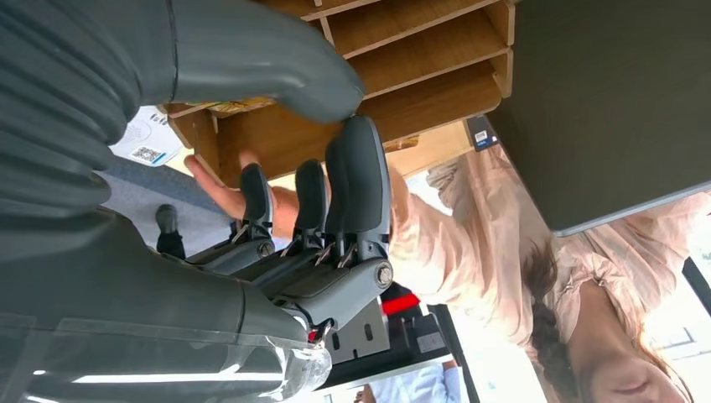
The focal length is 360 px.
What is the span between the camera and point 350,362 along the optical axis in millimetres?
1004

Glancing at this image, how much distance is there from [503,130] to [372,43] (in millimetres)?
97

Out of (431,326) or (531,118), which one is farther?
(431,326)

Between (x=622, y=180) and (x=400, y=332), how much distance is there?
1.01m

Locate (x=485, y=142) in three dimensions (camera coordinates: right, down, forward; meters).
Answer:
(0.197, -0.096, 0.544)

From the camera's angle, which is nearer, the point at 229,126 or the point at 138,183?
the point at 229,126

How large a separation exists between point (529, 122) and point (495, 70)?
0.138 ft

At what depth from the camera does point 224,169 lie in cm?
24.6

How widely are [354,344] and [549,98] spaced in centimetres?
93.7

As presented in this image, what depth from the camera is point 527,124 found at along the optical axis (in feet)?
0.72

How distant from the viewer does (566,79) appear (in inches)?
9.01

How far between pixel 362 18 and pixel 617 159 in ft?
0.51

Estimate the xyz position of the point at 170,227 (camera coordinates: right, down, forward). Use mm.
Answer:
(-1011, 118, 1979)

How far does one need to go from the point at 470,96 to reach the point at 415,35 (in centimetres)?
5.2

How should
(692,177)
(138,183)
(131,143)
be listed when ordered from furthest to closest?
(138,183)
(131,143)
(692,177)

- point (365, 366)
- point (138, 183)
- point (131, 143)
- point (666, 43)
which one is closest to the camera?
point (666, 43)

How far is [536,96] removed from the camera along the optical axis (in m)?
0.23

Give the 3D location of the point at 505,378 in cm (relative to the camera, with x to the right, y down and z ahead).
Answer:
(123.8, 141.8, 294.6)

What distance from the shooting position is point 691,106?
178 millimetres

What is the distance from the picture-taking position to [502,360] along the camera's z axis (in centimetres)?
300.1

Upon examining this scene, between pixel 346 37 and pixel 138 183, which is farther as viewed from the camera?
pixel 138 183

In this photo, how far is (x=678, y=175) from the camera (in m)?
0.16

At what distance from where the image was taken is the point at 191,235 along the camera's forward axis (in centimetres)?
227.1
